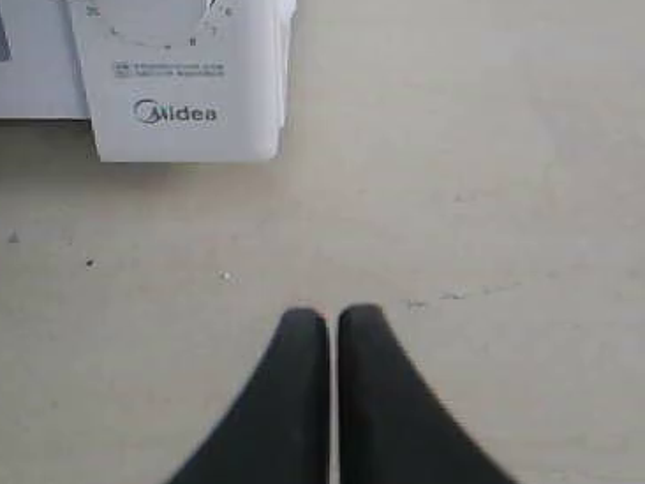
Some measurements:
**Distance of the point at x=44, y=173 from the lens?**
16.7 inches

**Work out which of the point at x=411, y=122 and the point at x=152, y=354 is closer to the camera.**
the point at x=152, y=354

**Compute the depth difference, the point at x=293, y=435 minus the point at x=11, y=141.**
-14.0 inches

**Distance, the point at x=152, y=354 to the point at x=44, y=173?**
5.2 inches

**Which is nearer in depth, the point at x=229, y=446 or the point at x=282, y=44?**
the point at x=229, y=446

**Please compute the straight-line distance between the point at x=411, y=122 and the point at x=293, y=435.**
14.9 inches

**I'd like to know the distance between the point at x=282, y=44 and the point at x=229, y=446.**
13.1 inches

